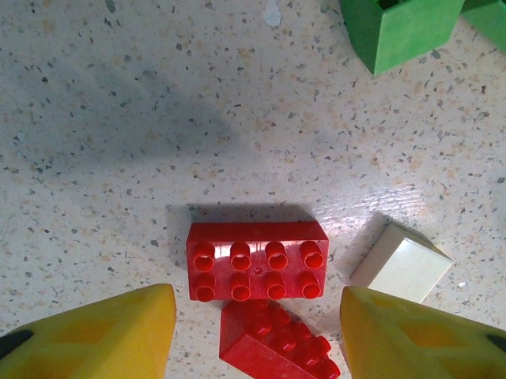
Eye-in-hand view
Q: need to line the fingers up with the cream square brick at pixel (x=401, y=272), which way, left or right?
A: right
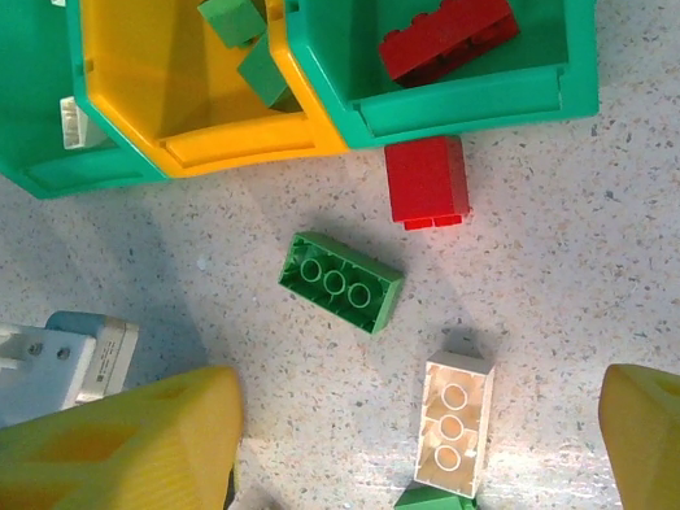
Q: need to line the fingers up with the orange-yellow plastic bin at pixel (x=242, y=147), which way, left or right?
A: left
